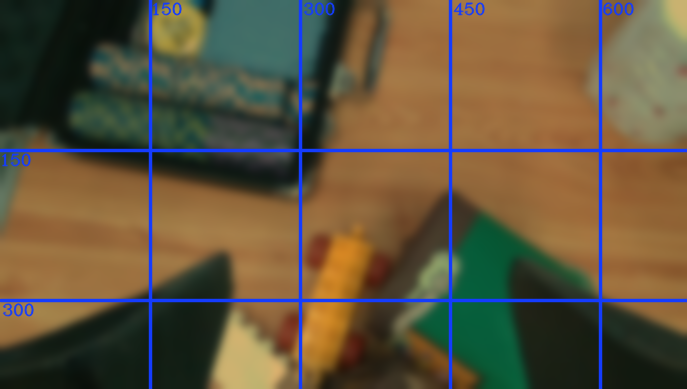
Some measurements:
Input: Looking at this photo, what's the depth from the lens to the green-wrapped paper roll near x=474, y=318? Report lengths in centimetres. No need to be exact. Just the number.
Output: 28
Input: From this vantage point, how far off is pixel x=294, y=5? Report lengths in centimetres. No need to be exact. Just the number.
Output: 43
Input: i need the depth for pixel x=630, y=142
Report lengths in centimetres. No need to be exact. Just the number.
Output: 42
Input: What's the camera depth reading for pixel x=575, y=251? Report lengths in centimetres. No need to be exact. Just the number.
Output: 39
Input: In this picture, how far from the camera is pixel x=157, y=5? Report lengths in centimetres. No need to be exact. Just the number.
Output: 43
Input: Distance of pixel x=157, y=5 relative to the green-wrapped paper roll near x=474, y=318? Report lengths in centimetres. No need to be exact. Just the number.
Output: 37
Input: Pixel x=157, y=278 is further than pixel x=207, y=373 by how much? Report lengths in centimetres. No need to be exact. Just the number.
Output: 26
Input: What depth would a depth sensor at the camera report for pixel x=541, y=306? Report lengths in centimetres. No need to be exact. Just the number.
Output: 12
